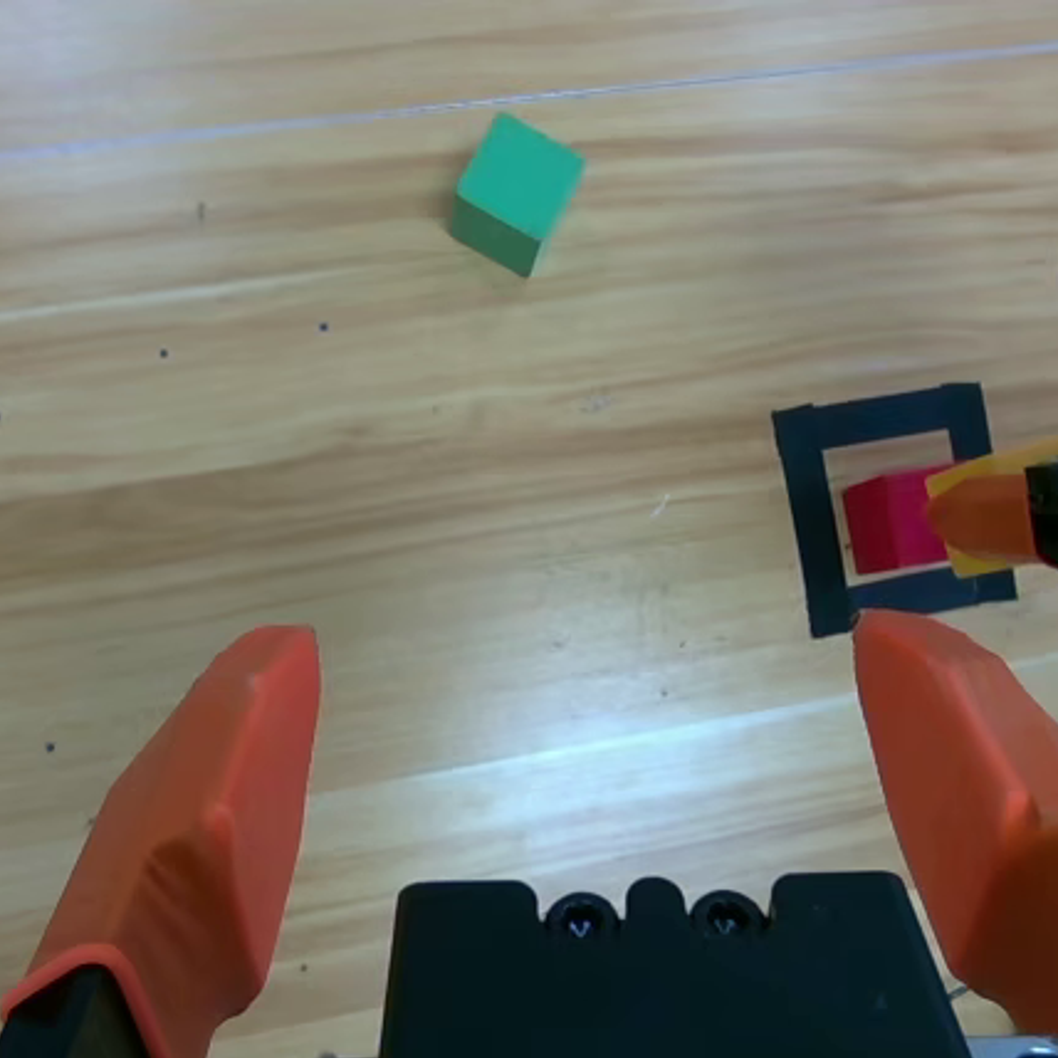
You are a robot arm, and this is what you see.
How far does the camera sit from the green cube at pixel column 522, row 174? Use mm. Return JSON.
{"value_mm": 385}
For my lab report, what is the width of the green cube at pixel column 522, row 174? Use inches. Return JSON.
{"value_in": 1.6}
